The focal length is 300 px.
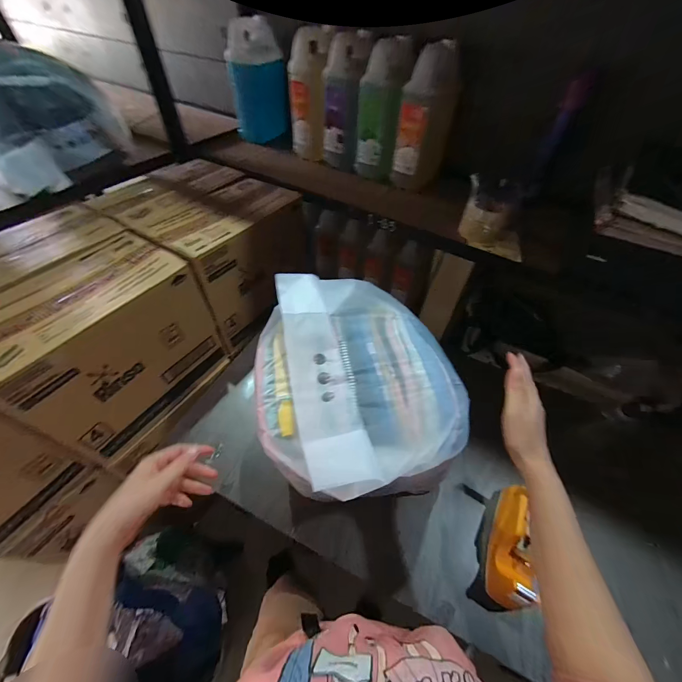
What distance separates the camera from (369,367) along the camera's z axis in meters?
0.448

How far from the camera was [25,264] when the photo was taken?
0.636m

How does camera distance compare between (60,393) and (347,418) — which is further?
(60,393)

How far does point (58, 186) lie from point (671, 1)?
1403 mm

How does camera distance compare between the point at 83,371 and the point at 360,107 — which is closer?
the point at 83,371

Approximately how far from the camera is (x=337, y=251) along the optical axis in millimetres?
1261

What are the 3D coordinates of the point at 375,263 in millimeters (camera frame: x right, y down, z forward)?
(137, -307, 1193)

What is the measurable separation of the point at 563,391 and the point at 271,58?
137.8cm

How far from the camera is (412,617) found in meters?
0.518

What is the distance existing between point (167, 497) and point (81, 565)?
10.5 cm

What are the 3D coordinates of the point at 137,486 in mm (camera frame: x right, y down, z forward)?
(-248, 176, 366)

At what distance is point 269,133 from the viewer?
1176 millimetres

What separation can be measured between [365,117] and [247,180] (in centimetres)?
38.4

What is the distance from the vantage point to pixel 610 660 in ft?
0.895

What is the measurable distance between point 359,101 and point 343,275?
619mm

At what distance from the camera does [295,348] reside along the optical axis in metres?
0.451

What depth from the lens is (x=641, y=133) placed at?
61.5 centimetres

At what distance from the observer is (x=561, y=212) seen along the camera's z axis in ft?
2.605

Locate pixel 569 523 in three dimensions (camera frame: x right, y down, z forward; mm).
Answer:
(257, 204, 337)

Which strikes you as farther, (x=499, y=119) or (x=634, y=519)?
(x=499, y=119)

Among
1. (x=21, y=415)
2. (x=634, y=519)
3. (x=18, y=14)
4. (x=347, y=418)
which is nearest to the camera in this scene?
(x=347, y=418)

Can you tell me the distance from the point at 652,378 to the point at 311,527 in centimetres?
89.6

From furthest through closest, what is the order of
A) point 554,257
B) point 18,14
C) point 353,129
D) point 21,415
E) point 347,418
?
1. point 18,14
2. point 353,129
3. point 554,257
4. point 21,415
5. point 347,418
